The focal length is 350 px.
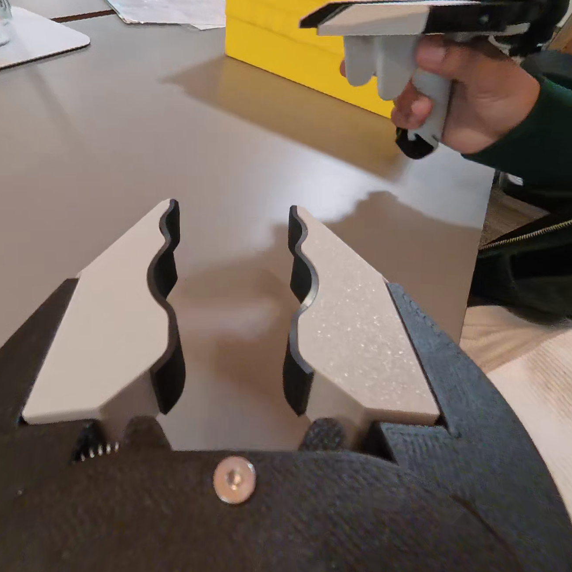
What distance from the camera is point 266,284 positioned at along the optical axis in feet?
0.773

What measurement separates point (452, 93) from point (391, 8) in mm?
110

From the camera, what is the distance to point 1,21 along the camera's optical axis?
353 millimetres

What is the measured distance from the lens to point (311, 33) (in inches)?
15.50

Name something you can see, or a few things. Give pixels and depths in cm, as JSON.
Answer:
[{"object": "yellow bin", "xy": [274, 37], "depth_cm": 41.2}]

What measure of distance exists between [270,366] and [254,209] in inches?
5.11

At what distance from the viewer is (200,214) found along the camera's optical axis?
258 mm

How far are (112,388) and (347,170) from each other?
1.060 ft

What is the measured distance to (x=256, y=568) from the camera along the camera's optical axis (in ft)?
0.155

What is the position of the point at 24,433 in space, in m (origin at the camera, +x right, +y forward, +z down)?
(-0.044, 0.058, 0.024)

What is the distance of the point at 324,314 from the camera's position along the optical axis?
0.282 feet

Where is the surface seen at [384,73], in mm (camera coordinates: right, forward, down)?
(67, 238, -148)

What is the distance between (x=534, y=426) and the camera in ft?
0.718

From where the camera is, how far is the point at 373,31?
0.693ft
